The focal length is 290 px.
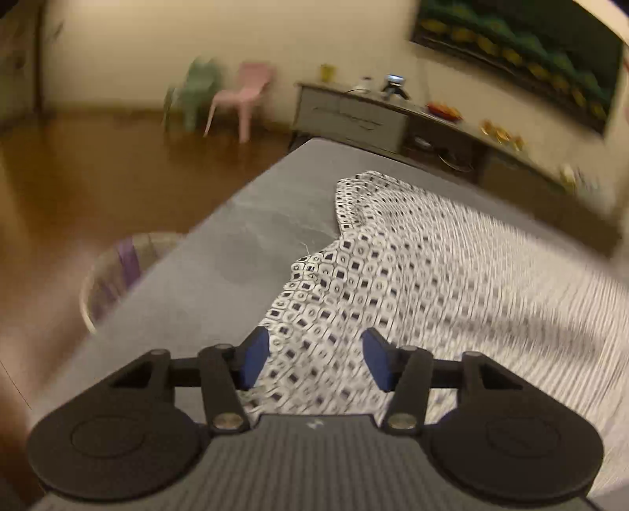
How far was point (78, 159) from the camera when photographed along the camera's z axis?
1391 millimetres

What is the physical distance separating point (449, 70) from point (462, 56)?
5.87 inches

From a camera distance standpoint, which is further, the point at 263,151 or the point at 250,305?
the point at 263,151

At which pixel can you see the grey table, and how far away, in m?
[244, 252], 0.343 m

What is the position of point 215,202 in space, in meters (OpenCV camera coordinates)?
(-0.467, -0.305, 1.256)

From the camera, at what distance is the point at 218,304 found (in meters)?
0.282

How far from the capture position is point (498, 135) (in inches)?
56.21

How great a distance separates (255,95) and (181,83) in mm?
813

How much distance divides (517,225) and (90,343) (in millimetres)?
779

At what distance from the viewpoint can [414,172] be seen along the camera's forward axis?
2.031 ft

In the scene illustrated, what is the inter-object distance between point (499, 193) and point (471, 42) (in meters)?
0.910

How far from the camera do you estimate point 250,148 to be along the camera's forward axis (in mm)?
1667

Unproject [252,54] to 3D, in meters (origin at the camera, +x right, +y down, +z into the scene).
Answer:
(-0.454, -1.489, 1.601)

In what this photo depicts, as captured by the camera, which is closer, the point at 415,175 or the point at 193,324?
the point at 193,324

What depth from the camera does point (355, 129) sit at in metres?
1.490

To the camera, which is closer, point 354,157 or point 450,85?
point 354,157

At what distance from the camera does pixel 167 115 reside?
178.7 centimetres

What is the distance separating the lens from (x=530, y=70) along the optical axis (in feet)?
3.436
